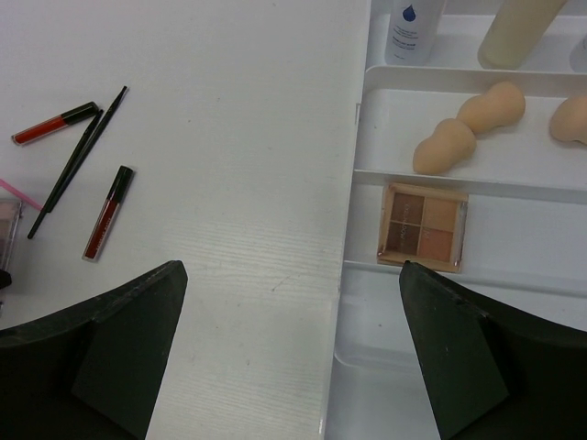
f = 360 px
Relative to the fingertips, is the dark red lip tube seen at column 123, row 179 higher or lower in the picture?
In the picture, the dark red lip tube seen at column 123, row 179 appears higher than the fingertips.
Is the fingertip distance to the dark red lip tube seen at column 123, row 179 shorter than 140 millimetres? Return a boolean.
False
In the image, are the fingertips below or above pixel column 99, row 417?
The fingertips appear above pixel column 99, row 417 in the image.
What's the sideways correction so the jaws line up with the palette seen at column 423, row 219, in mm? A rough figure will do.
I'd say 111 millimetres to the right.
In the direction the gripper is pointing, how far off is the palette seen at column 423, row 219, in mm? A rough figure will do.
Still 118 millimetres.
